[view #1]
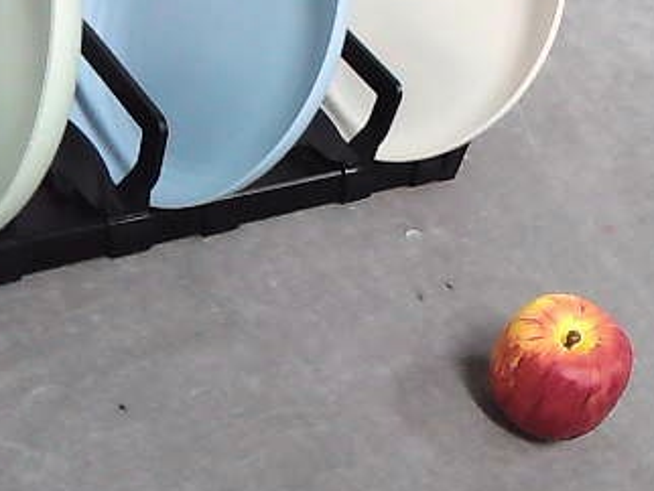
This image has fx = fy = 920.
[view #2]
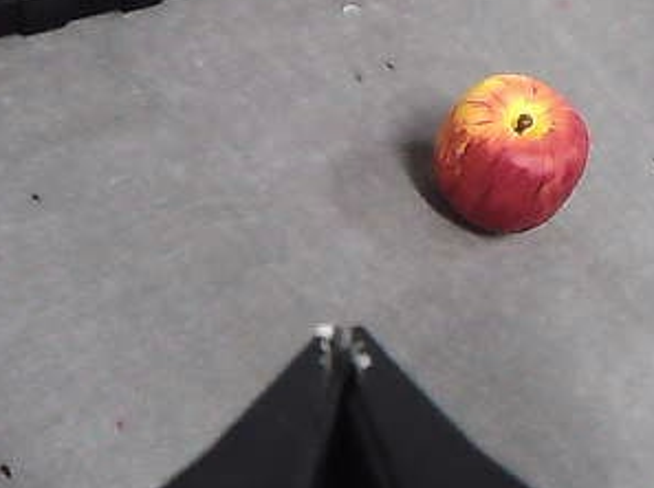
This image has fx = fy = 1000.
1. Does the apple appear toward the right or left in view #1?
right
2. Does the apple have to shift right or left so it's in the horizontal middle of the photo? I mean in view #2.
left
